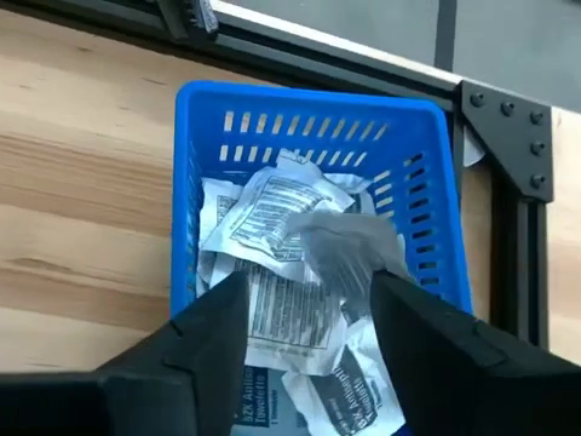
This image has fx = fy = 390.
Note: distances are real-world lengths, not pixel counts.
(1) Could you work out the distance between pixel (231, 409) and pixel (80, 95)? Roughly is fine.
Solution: 18 cm
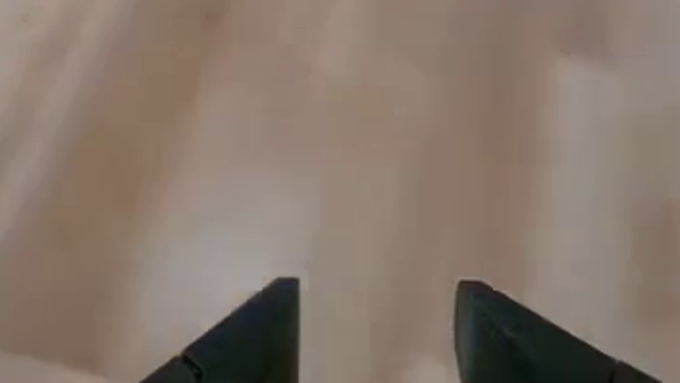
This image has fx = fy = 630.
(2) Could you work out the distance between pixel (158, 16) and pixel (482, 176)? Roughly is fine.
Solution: 12 cm
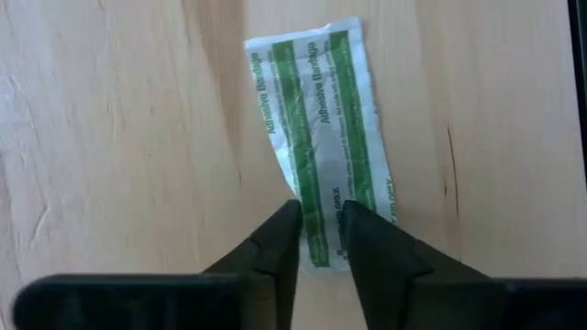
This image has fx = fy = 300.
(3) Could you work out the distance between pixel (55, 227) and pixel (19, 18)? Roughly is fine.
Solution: 6 cm
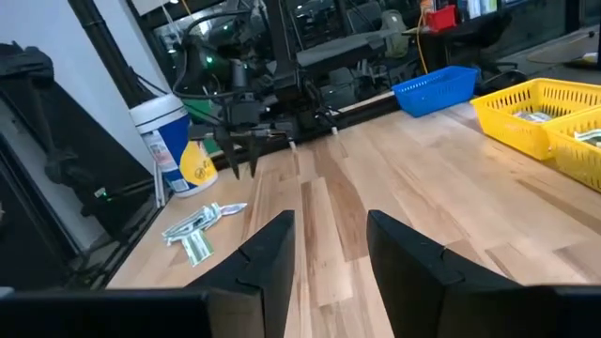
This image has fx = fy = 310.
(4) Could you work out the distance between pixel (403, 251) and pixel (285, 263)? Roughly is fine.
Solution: 3 cm
